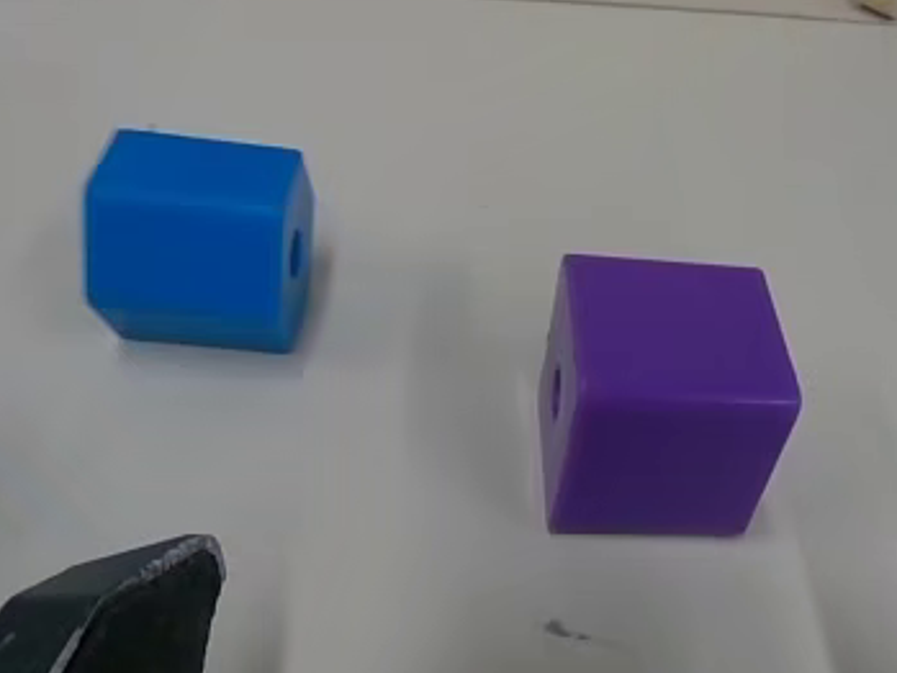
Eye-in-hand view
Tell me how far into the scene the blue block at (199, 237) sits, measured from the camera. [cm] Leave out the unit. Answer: 15.3
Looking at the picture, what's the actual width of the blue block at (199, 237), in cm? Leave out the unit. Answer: 3.4
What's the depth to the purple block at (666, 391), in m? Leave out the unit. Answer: 0.129
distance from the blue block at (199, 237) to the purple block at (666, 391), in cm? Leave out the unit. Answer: 7.4
